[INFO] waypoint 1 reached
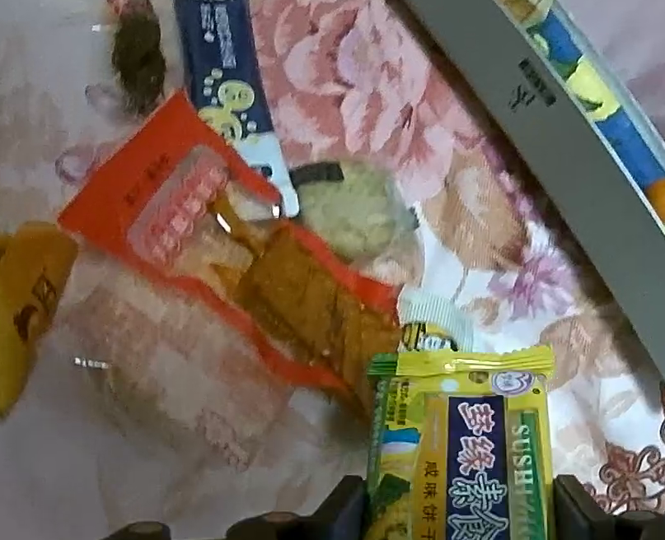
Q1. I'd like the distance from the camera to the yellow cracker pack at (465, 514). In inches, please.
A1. I'd estimate 4.8in.

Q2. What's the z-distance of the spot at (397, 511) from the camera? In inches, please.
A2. 4.9in.

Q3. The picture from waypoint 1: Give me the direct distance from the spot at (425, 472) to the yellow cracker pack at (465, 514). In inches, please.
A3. ~0.6in

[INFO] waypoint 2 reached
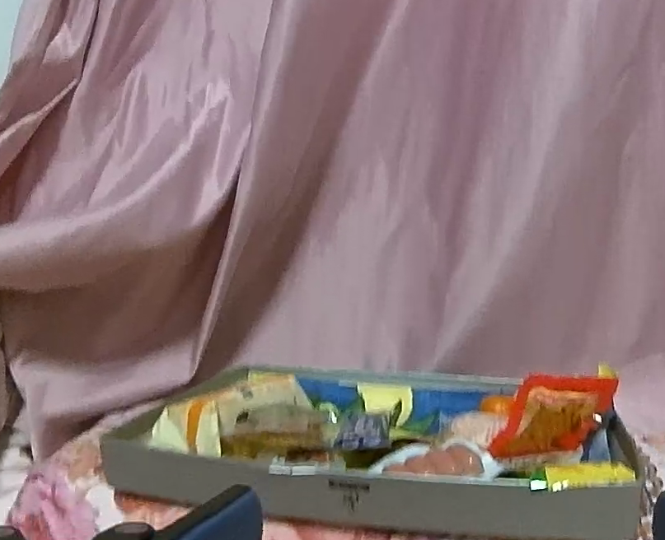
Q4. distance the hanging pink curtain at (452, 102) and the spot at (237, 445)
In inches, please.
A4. About 16.6in.

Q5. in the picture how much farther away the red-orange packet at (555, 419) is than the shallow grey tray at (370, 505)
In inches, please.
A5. Close to 3.7in.

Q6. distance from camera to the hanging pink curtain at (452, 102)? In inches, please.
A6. Estimated at 24.2in.

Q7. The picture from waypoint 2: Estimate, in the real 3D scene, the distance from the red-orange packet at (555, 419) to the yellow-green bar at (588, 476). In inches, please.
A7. Roughly 5.1in.

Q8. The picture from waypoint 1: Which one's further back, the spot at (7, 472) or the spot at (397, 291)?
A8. The spot at (397, 291).

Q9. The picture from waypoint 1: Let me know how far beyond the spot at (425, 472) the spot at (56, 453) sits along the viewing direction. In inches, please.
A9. That's about 1.2in.

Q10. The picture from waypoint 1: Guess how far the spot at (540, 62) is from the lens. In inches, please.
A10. I'd estimate 9.3in.

